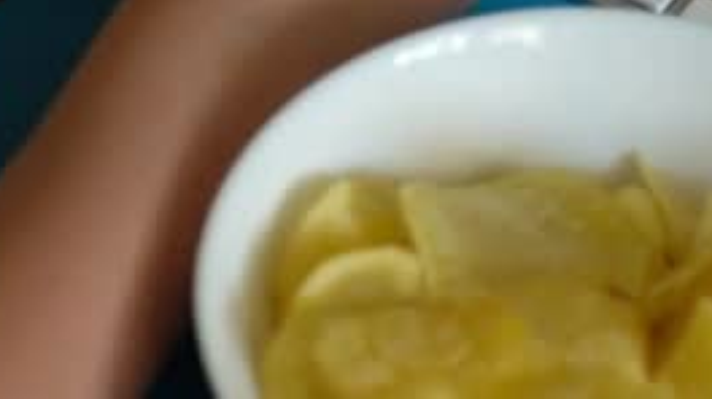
How far does the camera sit from the potato chip located at (527,233)? Answer in inches. Answer in a sentence. -> The potato chip located at (527,233) sits 26.8 inches from the camera.
From where this photo was taken, how far away is pixel (235,206)? Answer in inches. Tell me briefly. -> The photo places pixel (235,206) at a depth of 26.1 inches.
Say whether pixel (273,63) is located less than 20 inches from the camera that shot this. -> no
What's the camera depth reading for pixel (608,171)? Answer in inches. Answer in a sentence. -> From the viewpoint of this photo, pixel (608,171) is 27.5 inches away.
Tell me the distance from the viewpoint to pixel (214,76). Answer in inches. Tell me briefly. -> From the lens, pixel (214,76) is about 28.8 inches away.
I'd like to know the distance between the potato chip located at (527,233) and pixel (235,206). Answer in inches. Answer in a sentence. -> A straight line from the potato chip located at (527,233) to pixel (235,206) would be 2.7 inches long.
